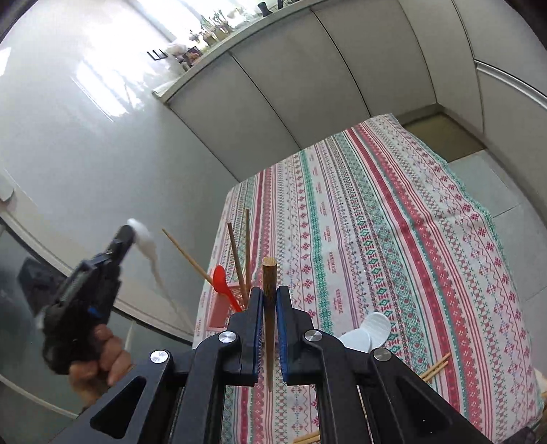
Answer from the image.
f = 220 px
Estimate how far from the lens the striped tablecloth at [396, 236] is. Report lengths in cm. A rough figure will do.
33cm
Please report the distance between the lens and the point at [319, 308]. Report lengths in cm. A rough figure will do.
33cm
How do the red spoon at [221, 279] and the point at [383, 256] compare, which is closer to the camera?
the red spoon at [221, 279]
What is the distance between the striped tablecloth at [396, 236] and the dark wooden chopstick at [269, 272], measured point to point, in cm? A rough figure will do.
30cm
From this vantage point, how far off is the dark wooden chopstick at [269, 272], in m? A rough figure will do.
0.10m
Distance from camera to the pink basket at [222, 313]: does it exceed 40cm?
no
